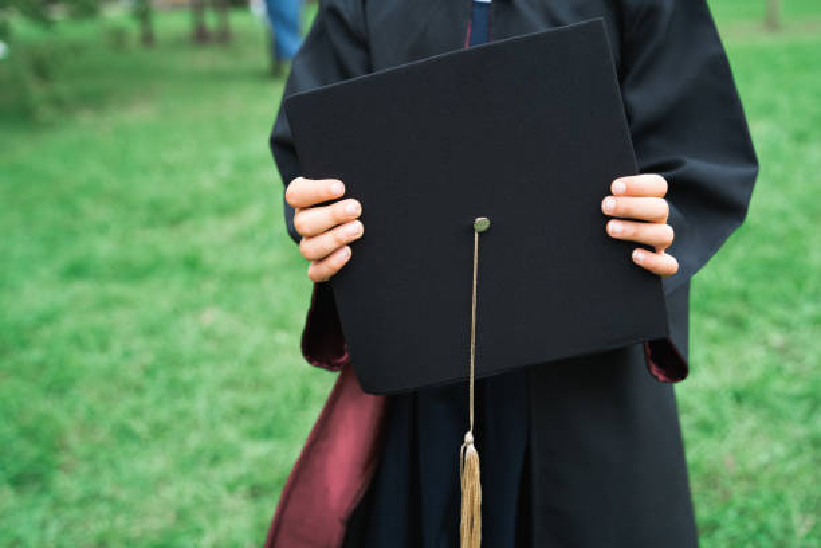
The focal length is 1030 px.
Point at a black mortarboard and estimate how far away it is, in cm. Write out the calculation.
Position in the image: (463, 173)
Edge pixels: (475, 544), (487, 44)
Size in pixels = √((487 − 475)² + (544 − 44)²) = 500 px
Actual size ≈ 36.0 cm
Depth = focal length × actual size / size in pixels = 1030 × 36.0 / 500 = 74.2 cm
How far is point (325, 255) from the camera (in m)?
0.755
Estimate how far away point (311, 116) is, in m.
0.733
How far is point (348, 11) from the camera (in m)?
0.850
